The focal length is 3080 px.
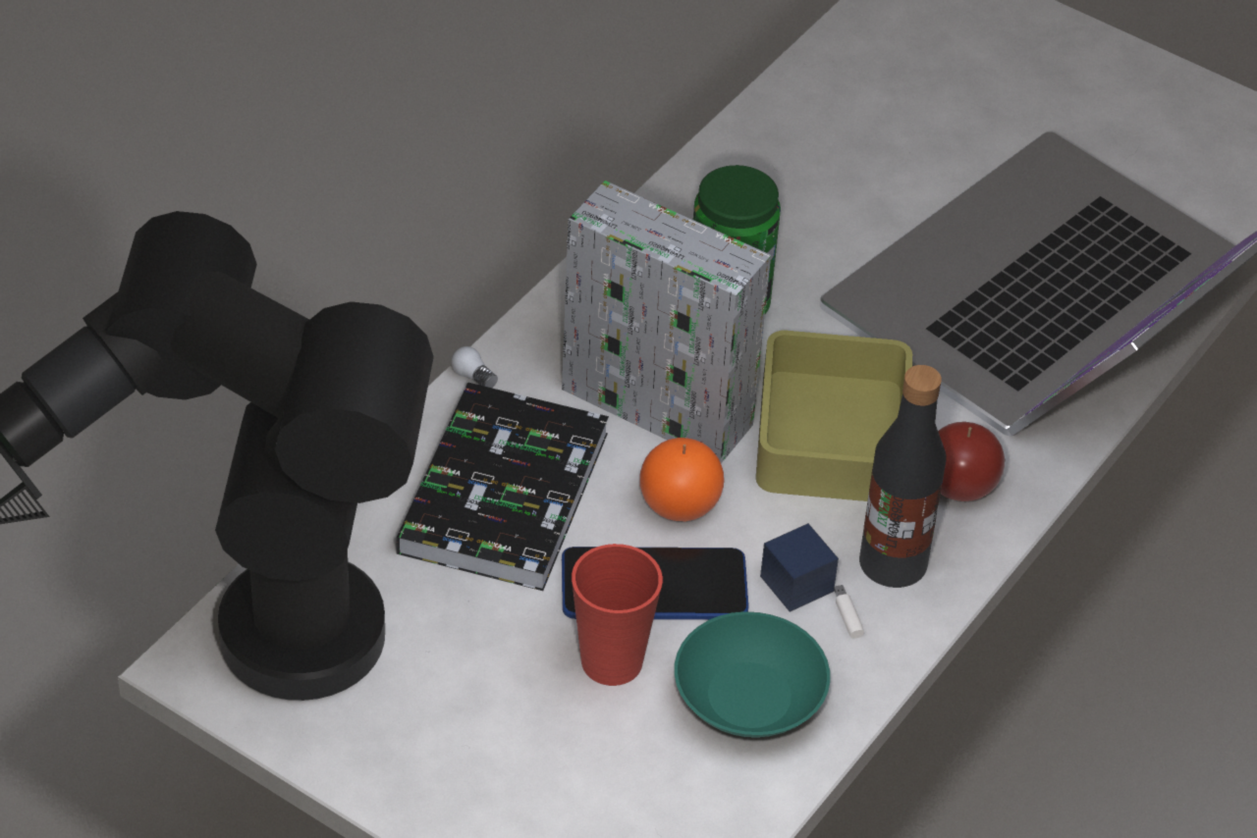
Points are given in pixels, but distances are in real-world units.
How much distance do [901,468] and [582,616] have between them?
0.293 meters

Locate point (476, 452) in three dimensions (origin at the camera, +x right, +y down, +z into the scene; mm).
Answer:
(-134, 30, 2724)

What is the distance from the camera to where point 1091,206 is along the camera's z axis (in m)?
2.994

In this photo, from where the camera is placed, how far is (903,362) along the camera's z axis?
280.1 centimetres

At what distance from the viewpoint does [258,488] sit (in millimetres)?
2389

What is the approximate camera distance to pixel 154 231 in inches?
99.90

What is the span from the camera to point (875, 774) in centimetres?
344.8

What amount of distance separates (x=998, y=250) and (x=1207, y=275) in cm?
24.3

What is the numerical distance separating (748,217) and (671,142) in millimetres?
1397

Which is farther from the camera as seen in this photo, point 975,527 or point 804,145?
point 804,145

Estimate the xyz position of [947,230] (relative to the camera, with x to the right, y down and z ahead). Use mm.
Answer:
(306, -182, 2962)

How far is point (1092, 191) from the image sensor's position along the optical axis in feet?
9.870

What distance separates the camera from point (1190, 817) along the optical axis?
3425mm

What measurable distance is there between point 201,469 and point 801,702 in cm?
133.9

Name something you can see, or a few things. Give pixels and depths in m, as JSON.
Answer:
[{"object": "book", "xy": [503, 486], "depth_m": 2.698}, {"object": "bin", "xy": [826, 411], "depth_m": 2.804}]

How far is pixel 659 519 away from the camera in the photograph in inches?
106.70

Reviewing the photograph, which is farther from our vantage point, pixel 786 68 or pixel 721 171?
pixel 786 68

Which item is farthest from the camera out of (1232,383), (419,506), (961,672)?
(1232,383)
